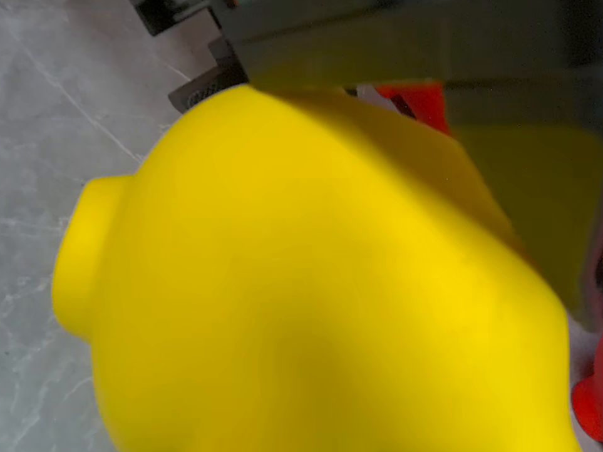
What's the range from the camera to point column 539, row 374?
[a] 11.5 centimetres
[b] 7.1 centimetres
b
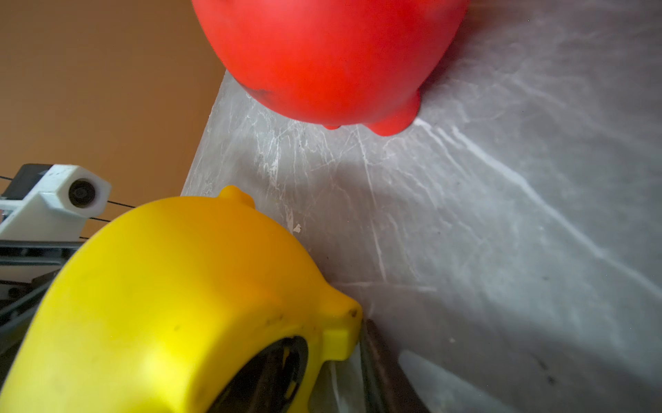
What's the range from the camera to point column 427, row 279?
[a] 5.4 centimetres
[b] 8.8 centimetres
b
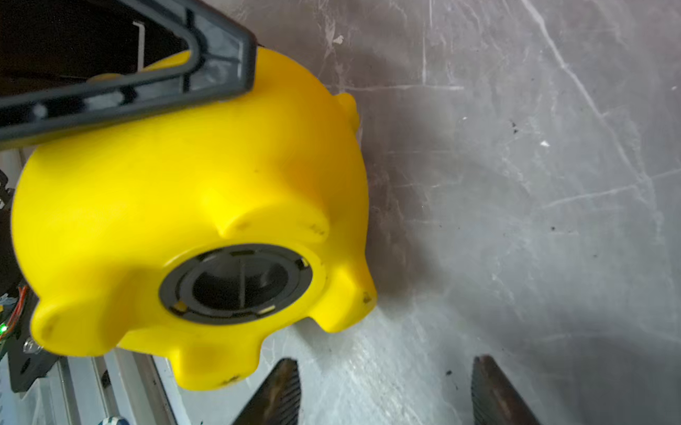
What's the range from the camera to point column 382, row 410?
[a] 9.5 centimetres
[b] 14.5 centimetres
b
